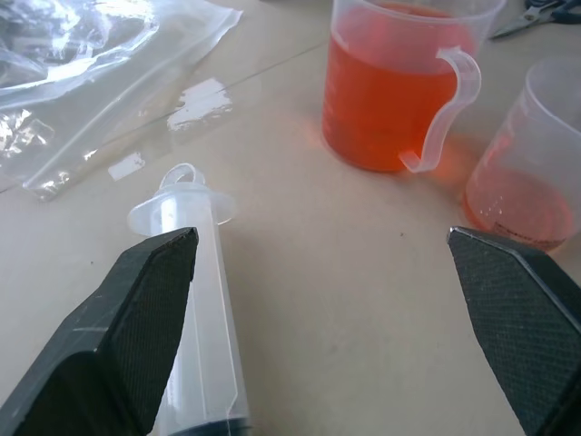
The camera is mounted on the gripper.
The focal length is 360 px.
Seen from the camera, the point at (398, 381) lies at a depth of 155 millimetres.
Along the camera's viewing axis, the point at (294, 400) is 149 millimetres out.
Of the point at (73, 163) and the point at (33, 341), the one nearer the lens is the point at (33, 341).
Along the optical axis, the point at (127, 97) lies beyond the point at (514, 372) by 184 millimetres.
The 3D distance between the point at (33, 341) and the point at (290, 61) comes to 274 millimetres.
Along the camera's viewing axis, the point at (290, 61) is 314 millimetres out.
